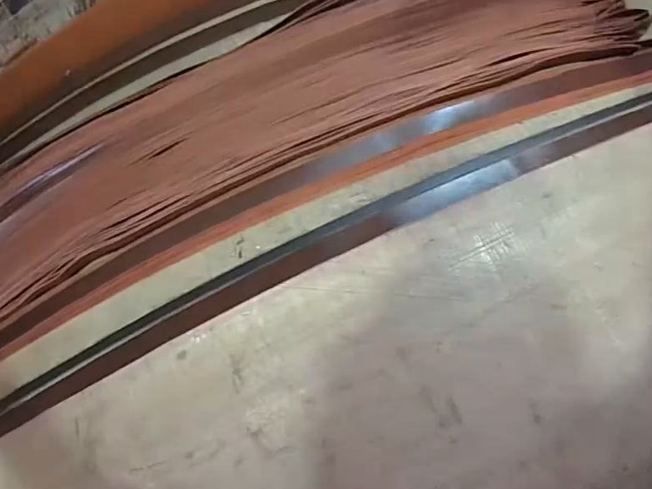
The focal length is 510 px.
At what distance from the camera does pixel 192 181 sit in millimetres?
663

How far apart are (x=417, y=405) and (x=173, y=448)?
308 mm

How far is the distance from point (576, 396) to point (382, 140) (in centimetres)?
40.9

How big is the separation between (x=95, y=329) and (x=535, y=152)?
0.650 meters

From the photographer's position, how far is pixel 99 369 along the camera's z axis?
63.5cm

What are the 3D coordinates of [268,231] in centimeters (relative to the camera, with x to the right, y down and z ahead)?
(-7.5, -1.6, 65.6)

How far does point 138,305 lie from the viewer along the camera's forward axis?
65.3cm

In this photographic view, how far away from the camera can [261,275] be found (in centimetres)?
64.7

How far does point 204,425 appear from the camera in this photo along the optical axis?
1.905 ft

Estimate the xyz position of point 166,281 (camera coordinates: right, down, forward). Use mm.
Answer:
(-216, 46, 658)

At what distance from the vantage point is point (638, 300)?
54.2 centimetres

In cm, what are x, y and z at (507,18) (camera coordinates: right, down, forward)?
(25.6, -35.4, 70.3)

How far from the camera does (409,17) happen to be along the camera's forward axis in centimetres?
70.3

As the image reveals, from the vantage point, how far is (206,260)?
657mm

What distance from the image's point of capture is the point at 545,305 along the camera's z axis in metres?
0.568
